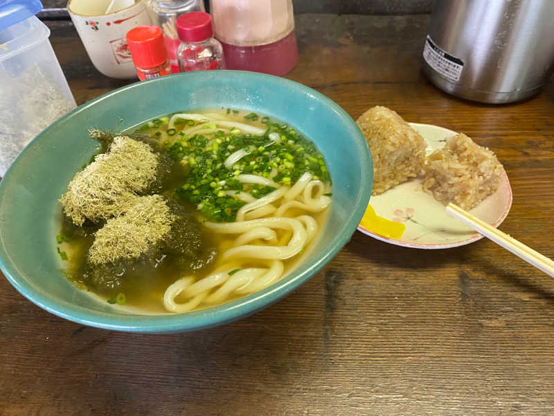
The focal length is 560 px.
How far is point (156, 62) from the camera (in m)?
0.590
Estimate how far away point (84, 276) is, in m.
0.426
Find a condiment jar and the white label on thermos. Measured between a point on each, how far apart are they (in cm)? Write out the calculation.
Condiment jar: at (198, 44), depth ≈ 60.3 cm
White label on thermos: at (442, 61), depth ≈ 62.5 cm
Difference in the image plane ≈ 26.9 cm
Depth difference = 62.5 − 60.3 = 2.2 cm
Total distance = √(difference in the image plane² + depth difference²) = √(26.9² + 2.2²) = 27.0 cm
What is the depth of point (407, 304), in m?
0.460
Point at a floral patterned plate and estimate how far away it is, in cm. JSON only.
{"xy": [431, 210], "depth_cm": 52.9}
